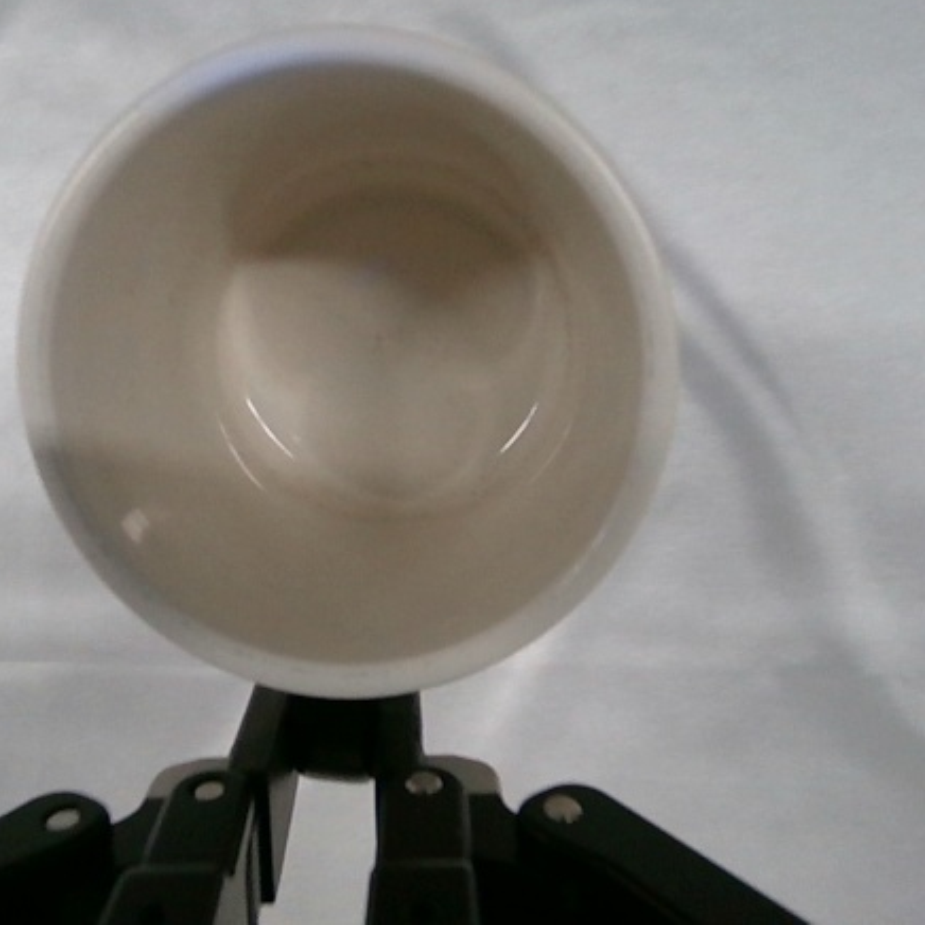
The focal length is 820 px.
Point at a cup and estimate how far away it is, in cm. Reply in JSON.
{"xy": [351, 361], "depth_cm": 20.5}
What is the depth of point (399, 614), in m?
0.15
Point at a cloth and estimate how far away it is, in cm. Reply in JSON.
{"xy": [813, 675], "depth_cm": 32.1}
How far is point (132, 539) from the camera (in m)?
0.14
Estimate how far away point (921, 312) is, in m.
0.32
